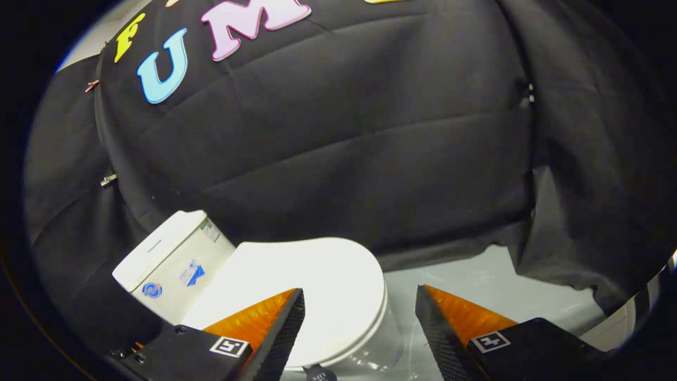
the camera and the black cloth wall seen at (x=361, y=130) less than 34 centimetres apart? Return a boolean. false
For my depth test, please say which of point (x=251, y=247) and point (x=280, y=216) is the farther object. That would be point (x=280, y=216).
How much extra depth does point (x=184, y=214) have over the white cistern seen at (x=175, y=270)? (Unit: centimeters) That's about 19.0 centimetres.
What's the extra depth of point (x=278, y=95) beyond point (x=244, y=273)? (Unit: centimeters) Approximately 13.0 centimetres.
